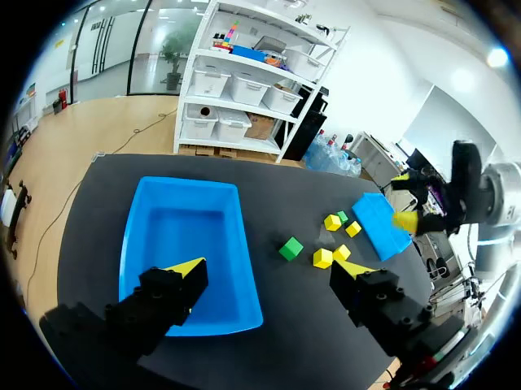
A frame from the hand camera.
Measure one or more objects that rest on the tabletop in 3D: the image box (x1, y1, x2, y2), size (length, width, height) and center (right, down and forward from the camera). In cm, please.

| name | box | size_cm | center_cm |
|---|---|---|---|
| green cube | [279, 237, 304, 261] | [3.1, 2.7, 2.9] | [5.5, 10.6, 31.3] |

